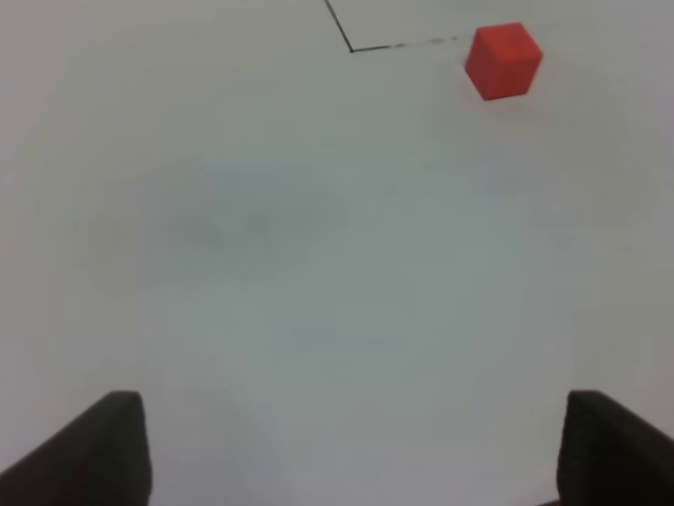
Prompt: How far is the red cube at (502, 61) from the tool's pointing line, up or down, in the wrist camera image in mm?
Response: Up by 21 mm

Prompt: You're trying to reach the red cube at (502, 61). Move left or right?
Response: Right

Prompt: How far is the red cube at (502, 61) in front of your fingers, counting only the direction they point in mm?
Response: ~401 mm

